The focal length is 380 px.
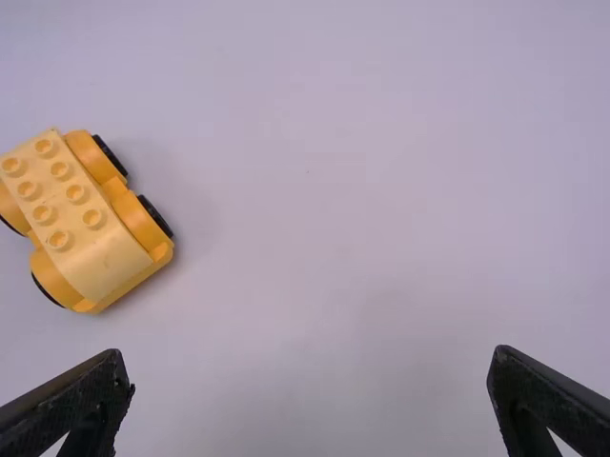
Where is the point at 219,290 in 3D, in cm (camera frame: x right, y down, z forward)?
(-4.5, 3.0, 19.4)

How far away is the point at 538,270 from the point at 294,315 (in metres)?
0.134

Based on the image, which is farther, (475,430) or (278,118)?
(278,118)

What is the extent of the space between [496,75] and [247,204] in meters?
0.187

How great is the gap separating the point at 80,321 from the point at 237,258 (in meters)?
0.084

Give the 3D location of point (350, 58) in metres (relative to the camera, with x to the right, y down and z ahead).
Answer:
(0.030, -0.118, 0.251)

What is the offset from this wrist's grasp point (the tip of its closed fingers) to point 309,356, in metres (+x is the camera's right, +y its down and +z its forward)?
(0.001, 0.026, 0.088)

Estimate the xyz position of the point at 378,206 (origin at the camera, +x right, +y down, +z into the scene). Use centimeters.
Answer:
(4.1, -1.5, 21.2)

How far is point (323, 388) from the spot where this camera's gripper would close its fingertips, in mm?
92

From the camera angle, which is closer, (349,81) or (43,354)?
(43,354)

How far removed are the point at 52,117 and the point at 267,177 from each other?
142 mm

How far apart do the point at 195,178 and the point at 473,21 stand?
8.85 inches

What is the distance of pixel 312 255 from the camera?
201 millimetres

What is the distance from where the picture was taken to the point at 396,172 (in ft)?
0.722

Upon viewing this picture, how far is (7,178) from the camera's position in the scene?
0.171 m

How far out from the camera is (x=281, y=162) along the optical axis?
22.1 cm

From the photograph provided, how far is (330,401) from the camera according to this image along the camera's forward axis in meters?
0.175

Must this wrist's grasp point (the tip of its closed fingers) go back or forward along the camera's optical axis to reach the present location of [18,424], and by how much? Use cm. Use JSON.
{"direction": "back", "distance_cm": 3.3}

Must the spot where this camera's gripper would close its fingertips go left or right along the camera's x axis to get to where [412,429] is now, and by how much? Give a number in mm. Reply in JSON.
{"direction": "right", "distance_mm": 48}

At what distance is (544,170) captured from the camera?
0.222m

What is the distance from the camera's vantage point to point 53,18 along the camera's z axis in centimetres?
26.1

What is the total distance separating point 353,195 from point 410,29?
140mm

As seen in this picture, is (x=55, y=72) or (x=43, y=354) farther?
(x=55, y=72)

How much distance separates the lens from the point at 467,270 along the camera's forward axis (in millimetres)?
199

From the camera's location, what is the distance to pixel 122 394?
0.305ft
